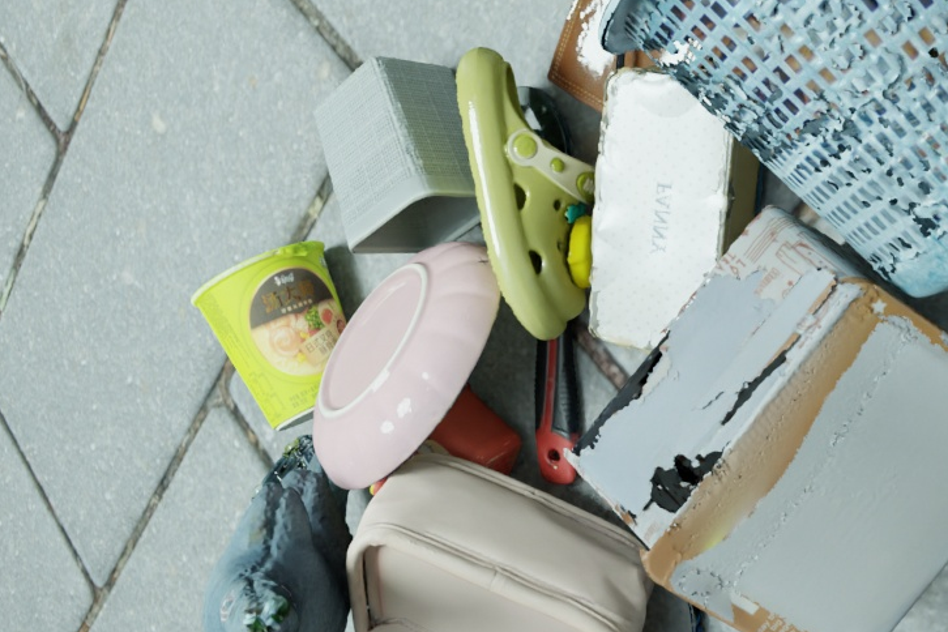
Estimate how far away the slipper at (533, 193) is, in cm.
75.4
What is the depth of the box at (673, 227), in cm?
70.7
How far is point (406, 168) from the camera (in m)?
0.80
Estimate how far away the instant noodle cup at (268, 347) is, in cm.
93.5
